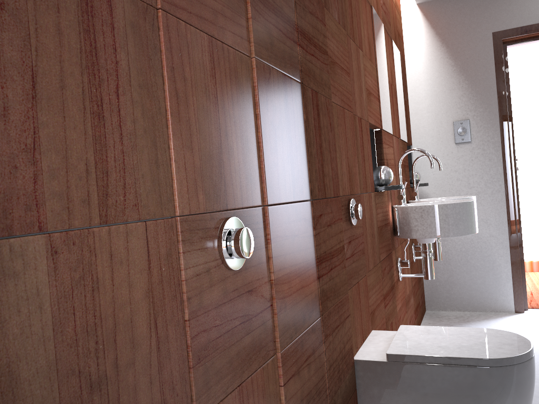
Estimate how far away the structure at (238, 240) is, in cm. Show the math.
Edge pixels: (235, 216), (235, 270)
True size ≈ 9.8 cm
Apparent size = 270 − 216 = 54 px
Focal length ≈ 470 px
Distance from the camera = focal length × true size / apparent size = 470 × 9.8 / 54 = 85.3 cm
